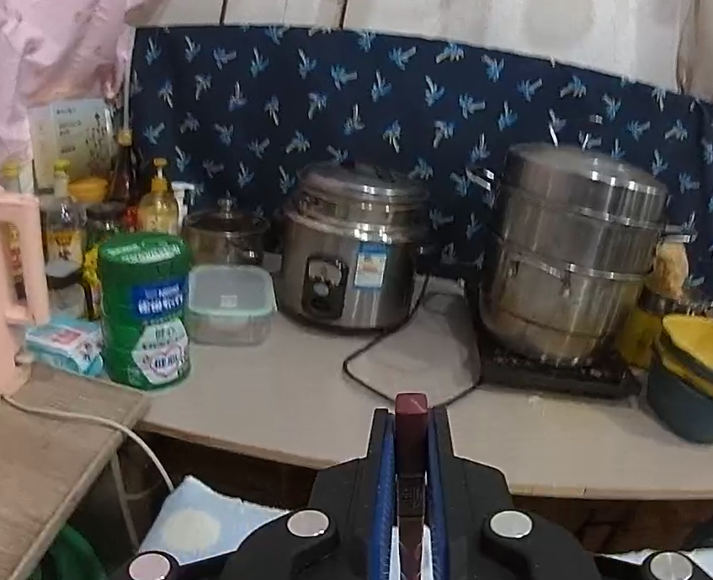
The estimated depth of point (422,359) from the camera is 85cm.
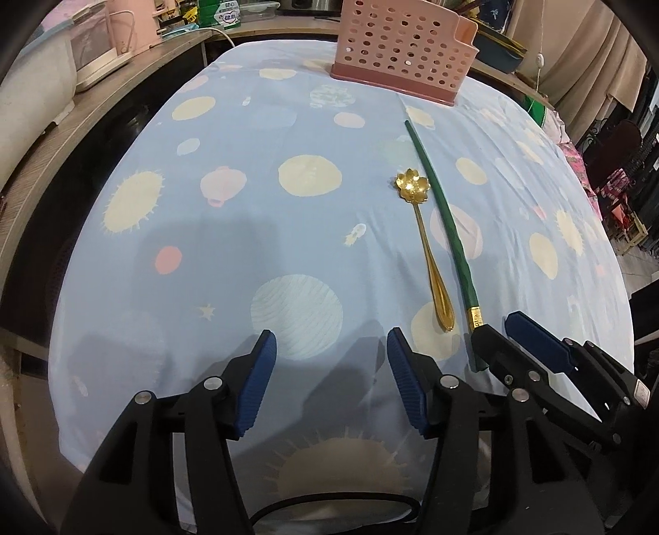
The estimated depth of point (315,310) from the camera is 14cm.
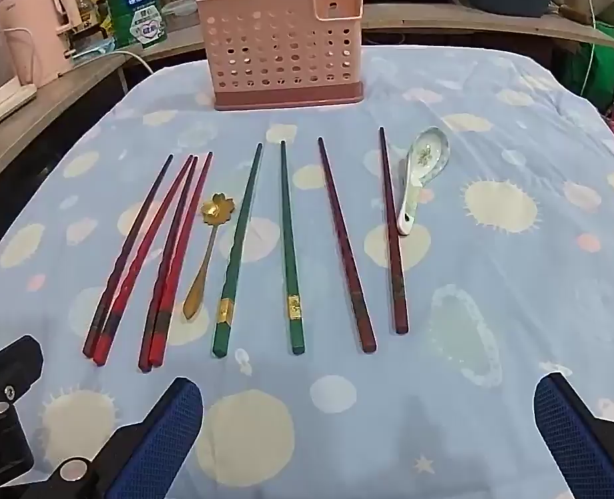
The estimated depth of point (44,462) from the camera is 19cm.
